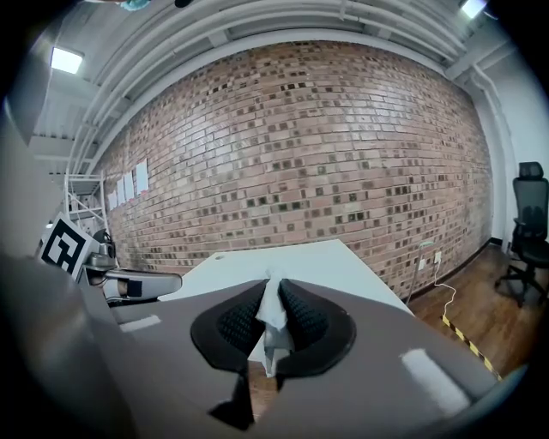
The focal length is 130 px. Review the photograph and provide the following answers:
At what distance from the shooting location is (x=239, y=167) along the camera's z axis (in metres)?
0.738

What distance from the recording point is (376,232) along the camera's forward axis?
2.241 ft

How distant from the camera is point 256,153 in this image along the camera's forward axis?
716 millimetres

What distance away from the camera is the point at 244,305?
64 mm

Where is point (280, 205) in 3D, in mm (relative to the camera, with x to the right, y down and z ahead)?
(28, -61, 738)

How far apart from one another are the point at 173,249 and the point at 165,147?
33.21 inches

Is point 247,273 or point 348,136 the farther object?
point 348,136

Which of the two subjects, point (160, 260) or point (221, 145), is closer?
point (221, 145)

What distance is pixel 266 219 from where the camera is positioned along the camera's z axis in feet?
2.490

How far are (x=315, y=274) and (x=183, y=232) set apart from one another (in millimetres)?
946

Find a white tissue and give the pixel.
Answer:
(273, 319)

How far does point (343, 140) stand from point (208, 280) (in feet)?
3.296

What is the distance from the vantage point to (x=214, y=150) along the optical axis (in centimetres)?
74.3

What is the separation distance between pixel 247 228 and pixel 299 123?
709mm

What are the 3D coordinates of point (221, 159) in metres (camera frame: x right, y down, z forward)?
(-0.344, -0.361, 0.745)

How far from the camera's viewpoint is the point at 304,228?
73.9 cm

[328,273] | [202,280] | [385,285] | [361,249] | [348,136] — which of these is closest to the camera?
[385,285]

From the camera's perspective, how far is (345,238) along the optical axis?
714 millimetres
